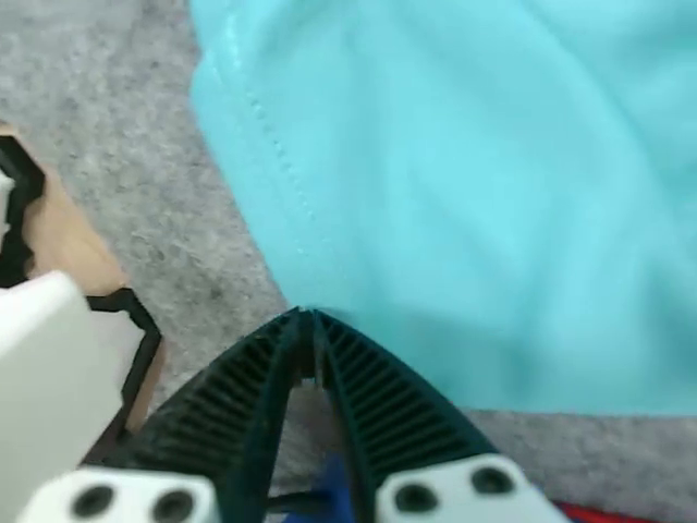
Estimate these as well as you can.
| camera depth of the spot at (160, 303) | 0.16 m |
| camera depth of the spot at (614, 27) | 0.10 m |
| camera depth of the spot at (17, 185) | 0.15 m |
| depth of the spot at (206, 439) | 0.09 m |
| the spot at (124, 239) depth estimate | 0.15 m |
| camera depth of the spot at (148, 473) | 0.08 m |
